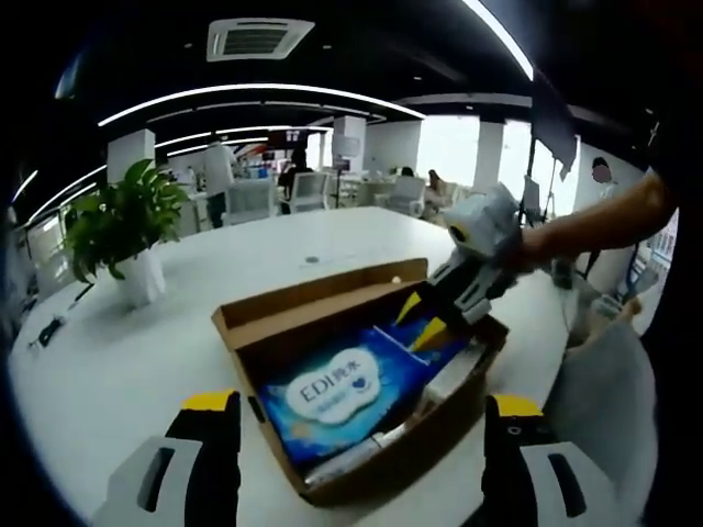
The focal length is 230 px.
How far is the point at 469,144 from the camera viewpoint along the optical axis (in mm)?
3703

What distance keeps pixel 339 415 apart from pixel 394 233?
0.770 m

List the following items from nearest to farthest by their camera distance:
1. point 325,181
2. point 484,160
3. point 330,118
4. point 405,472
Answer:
point 405,472 < point 325,181 < point 484,160 < point 330,118

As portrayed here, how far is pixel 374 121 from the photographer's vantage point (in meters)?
5.142

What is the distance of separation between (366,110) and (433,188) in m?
2.798

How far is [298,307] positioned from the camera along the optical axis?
1.281 ft

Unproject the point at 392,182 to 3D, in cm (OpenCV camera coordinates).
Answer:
(45.0, -166.7, 334.3)

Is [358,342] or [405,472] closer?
[405,472]

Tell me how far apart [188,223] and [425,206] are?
12.825 feet

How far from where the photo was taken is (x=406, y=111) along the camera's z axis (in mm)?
3815

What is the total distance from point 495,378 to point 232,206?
2186mm

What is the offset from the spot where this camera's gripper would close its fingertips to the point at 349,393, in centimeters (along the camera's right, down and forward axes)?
(-1.2, 5.9, 10.5)

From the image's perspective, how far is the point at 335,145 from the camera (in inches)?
117.96

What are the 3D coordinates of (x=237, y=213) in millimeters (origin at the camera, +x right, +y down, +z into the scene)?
(-1138, -689, 1803)

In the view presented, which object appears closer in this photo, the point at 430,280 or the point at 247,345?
the point at 247,345

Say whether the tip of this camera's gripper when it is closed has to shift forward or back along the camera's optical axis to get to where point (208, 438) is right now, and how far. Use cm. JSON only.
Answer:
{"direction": "back", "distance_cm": 7.0}

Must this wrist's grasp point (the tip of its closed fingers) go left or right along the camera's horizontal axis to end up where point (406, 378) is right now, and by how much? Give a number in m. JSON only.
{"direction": "right", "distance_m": 0.052}

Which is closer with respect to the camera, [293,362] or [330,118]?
[293,362]

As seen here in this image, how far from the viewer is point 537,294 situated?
1.751 feet

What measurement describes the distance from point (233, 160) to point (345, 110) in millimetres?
3706

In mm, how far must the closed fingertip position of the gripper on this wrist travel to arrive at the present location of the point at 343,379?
130

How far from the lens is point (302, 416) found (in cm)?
20.4

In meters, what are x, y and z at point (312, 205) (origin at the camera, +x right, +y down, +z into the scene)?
(-0.572, -0.936, 2.439)

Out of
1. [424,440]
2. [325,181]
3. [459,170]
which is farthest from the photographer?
[459,170]

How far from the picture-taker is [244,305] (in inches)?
13.49

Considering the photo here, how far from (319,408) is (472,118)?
5.317 meters

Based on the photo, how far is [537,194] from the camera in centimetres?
87.8
